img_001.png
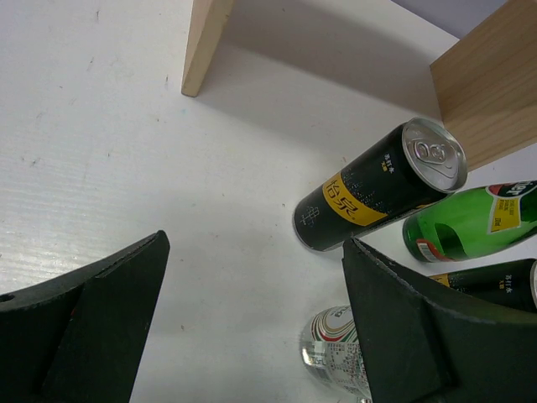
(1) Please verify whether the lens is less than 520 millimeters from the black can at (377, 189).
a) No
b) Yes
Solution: b
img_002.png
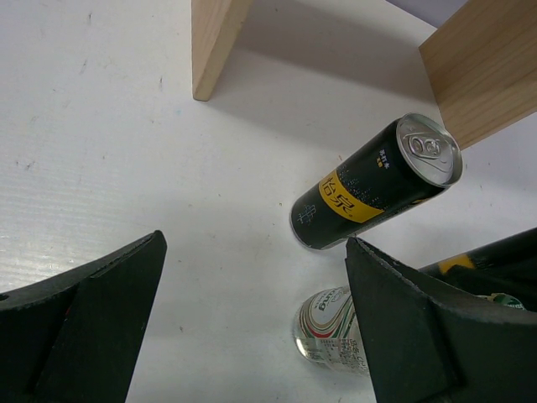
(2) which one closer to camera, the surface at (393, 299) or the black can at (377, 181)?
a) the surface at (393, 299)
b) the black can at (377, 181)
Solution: a
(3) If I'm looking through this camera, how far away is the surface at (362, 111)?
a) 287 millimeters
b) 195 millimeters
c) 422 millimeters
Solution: c
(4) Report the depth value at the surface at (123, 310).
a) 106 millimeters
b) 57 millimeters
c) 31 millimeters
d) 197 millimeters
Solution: a
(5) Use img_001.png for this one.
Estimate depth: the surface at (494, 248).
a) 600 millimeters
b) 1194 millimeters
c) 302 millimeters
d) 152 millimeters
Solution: c
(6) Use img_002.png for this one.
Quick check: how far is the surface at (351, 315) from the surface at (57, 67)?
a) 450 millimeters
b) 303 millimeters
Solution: b
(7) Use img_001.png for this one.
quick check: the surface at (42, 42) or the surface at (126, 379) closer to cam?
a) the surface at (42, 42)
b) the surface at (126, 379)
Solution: b
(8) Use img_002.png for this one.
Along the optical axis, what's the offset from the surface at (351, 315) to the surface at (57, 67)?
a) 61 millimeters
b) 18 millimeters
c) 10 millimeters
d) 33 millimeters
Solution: a
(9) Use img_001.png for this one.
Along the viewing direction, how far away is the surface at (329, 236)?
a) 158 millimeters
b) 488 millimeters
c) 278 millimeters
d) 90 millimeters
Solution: c
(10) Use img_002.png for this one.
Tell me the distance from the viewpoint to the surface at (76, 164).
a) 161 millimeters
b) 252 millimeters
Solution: b
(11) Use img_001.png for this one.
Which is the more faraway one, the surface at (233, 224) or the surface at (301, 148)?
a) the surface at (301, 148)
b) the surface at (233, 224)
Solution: a
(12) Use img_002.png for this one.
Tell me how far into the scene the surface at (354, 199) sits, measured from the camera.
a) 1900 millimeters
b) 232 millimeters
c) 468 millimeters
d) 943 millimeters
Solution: b
